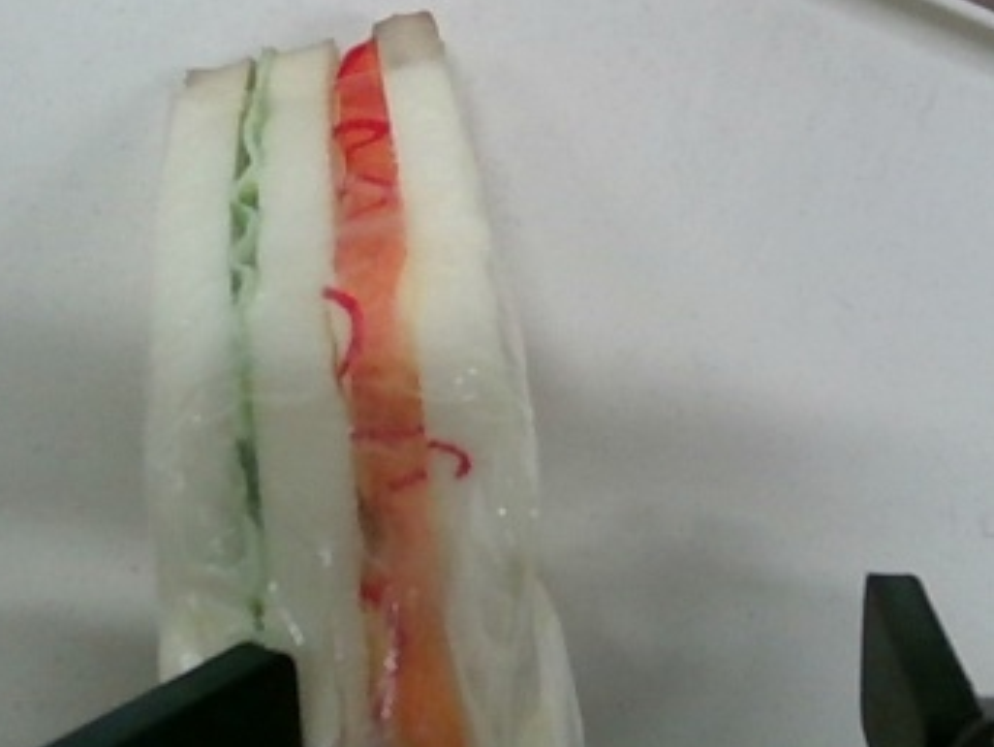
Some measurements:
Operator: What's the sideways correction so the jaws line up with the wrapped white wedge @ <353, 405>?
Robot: Left 2.9 centimeters.
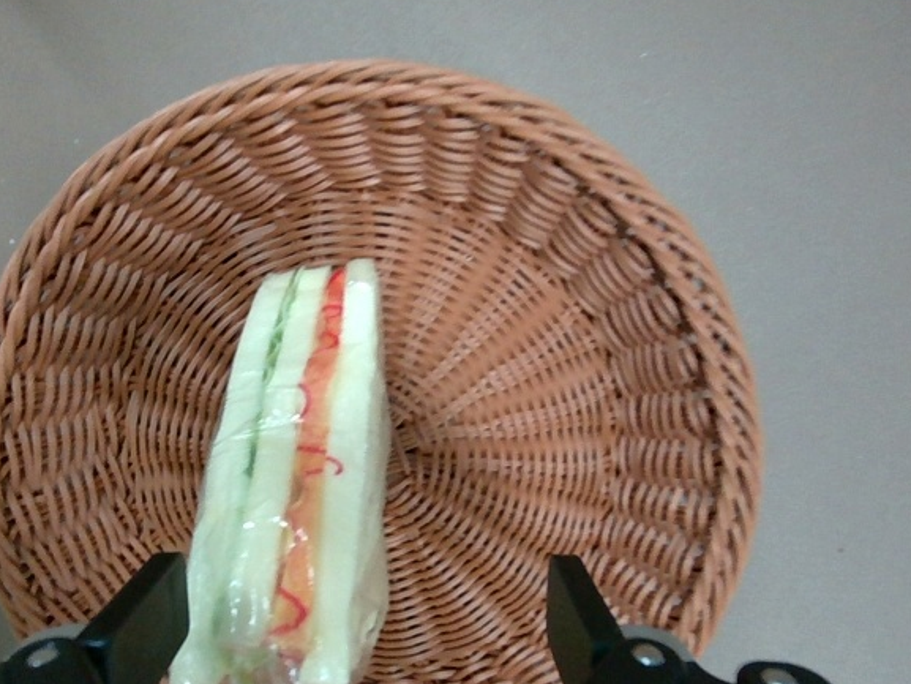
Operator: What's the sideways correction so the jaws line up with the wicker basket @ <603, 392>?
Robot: Right 9.2 centimeters.
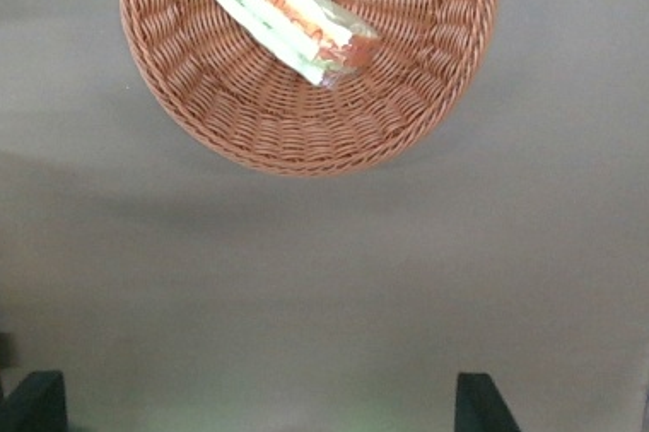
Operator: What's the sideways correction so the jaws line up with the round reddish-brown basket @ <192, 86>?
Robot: Left 9.0 centimeters.
